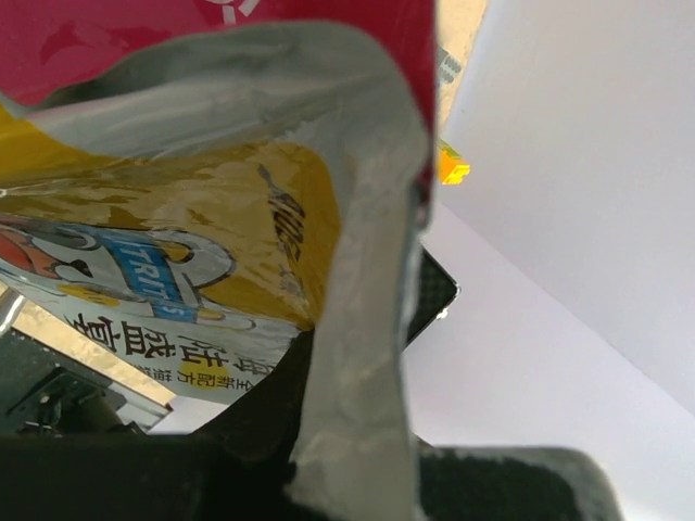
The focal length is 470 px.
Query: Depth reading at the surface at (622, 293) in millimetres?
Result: 865 millimeters.
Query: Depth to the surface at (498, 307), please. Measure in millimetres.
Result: 1010 millimeters.
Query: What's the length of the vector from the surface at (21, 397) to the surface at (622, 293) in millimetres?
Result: 945 millimeters.
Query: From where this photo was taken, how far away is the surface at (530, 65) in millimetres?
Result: 702 millimeters.
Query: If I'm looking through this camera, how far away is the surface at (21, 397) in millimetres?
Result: 495 millimeters.
